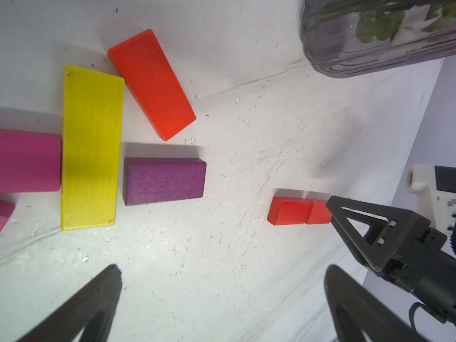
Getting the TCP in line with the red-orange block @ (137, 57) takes 5 centimeters to the left and 8 centimeters up.
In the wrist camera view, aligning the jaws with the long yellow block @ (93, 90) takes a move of 7 centimeters to the left and 7 centimeters up.
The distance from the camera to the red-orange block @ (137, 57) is 12 centimeters.
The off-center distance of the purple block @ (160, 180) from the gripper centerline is 5 centimeters to the left.
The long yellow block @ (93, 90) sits 11 centimeters from the camera.
